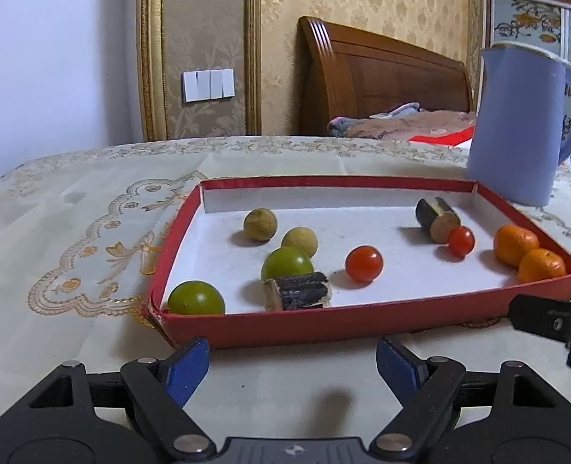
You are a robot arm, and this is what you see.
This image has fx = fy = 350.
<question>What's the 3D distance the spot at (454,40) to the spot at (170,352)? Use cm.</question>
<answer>275.3 centimetres</answer>
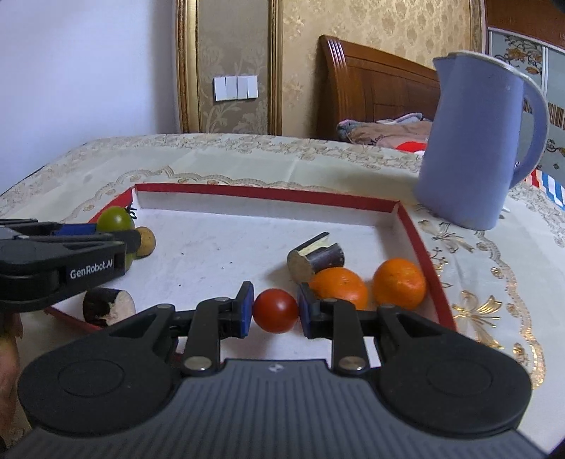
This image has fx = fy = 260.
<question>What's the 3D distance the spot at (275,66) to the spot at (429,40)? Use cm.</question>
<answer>137.2 centimetres</answer>
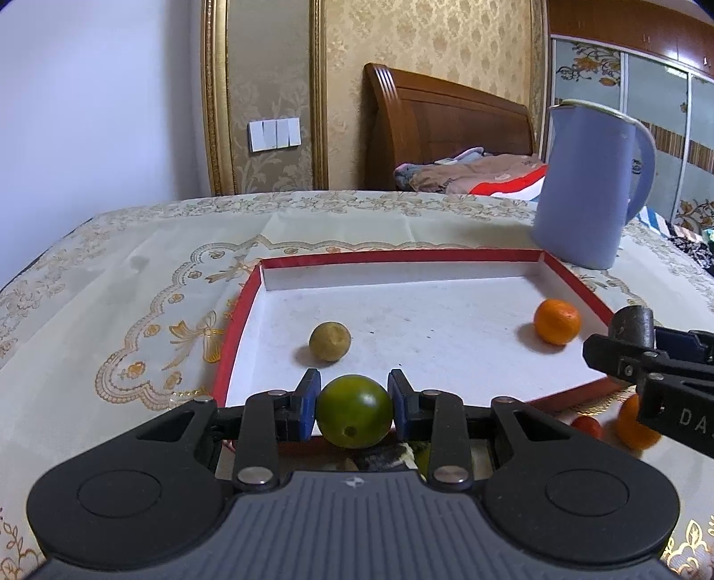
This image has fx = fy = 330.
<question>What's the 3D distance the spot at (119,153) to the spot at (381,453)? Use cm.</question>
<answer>93.8 centimetres</answer>
